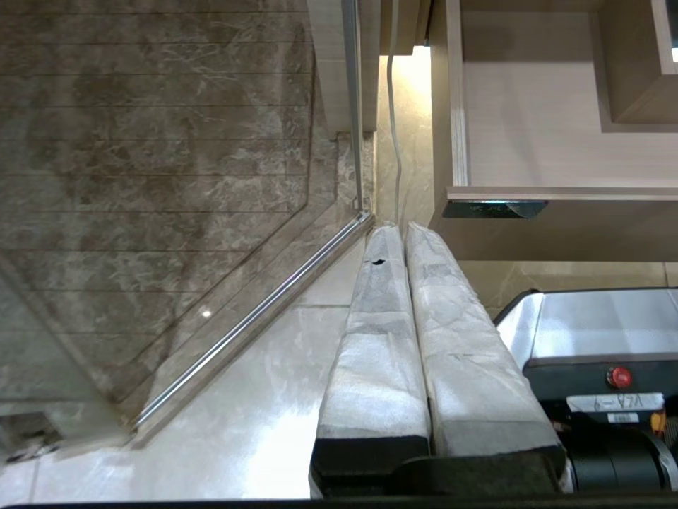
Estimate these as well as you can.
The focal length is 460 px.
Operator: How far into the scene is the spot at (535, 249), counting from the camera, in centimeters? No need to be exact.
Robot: 58
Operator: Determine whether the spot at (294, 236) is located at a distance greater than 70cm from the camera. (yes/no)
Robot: yes
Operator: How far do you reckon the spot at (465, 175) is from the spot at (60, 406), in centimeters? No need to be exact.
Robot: 79
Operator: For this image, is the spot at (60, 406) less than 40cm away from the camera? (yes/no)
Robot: no
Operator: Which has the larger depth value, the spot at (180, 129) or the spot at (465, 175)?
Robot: spot at (180, 129)
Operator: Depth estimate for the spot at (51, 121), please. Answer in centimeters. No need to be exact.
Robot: 101
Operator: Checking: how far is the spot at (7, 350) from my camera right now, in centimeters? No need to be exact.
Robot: 88
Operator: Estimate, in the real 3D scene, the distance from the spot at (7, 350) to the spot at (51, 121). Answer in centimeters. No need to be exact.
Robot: 48
